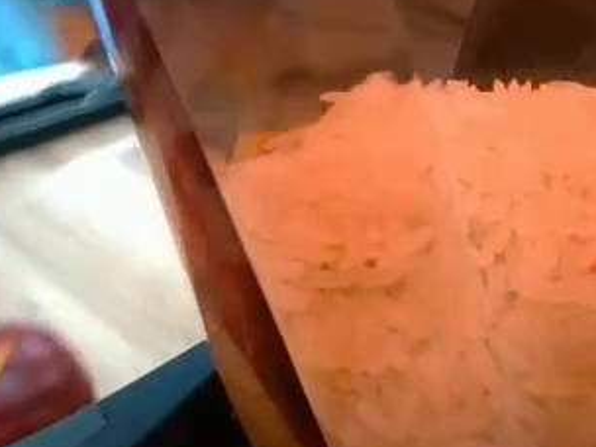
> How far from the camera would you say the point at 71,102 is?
~0.650 meters
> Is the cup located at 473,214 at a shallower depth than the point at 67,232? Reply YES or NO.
YES
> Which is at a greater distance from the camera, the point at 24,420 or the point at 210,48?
the point at 24,420
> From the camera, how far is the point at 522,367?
~0.058 meters
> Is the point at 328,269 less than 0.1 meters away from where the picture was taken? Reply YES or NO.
YES
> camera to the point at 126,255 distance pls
~0.451 meters
